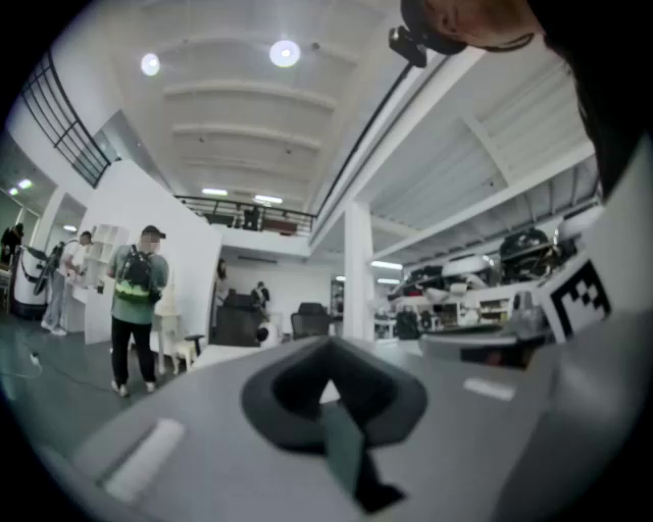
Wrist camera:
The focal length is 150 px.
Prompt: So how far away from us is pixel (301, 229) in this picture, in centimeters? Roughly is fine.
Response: approx. 433 cm

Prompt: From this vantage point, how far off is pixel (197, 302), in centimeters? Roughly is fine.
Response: approx. 174 cm

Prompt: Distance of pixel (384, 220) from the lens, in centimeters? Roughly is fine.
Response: approx. 253 cm

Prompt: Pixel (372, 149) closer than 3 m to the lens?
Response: yes

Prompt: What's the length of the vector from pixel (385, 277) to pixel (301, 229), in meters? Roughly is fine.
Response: approx. 3.79 m

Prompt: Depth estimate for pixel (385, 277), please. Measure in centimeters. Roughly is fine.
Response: approx. 595 cm

